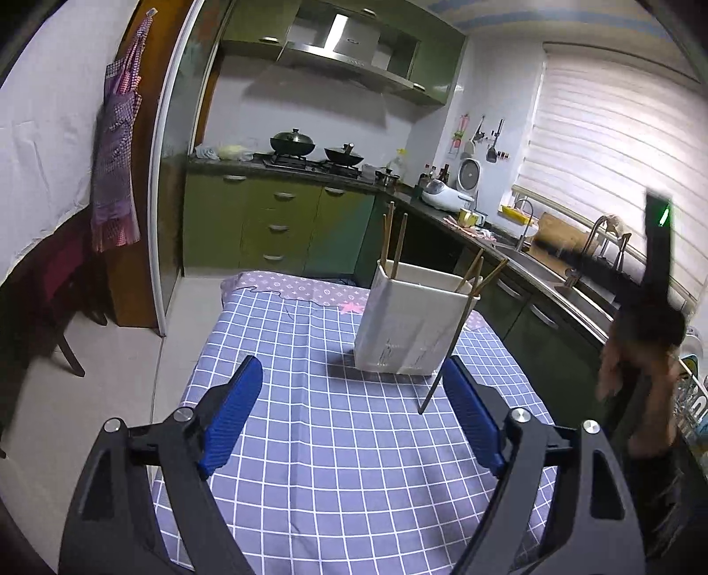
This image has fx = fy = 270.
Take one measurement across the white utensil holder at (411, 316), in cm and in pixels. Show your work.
Actual size ≈ 16.4 cm
Edges: (394, 373), (427, 269)
Size in the image = sqrt((427 - 394)^2 + (373 - 269)^2) = 109 px
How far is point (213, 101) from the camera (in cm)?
148.1
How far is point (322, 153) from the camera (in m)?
2.036
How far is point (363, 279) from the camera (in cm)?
201.3
